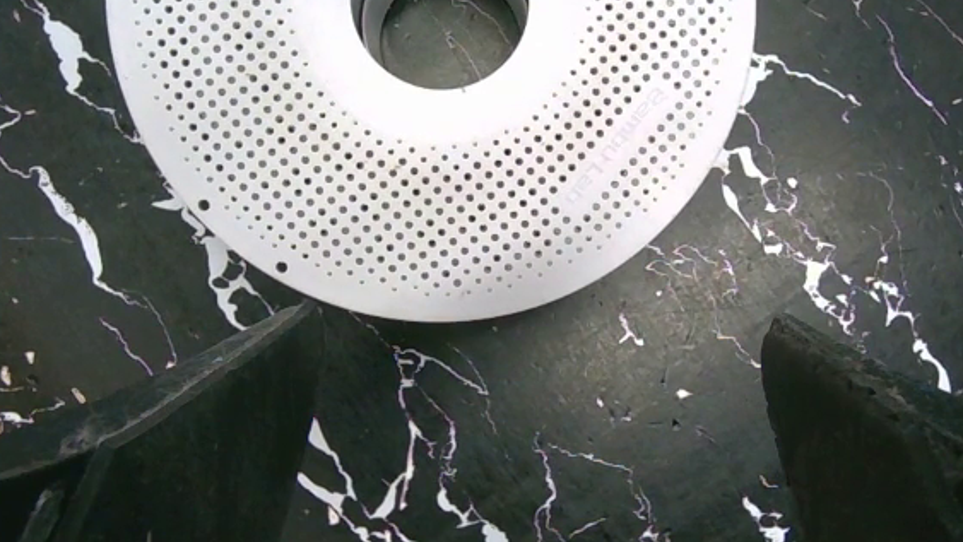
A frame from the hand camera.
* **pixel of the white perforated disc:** 265,77
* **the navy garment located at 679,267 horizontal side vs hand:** Navy garment not found
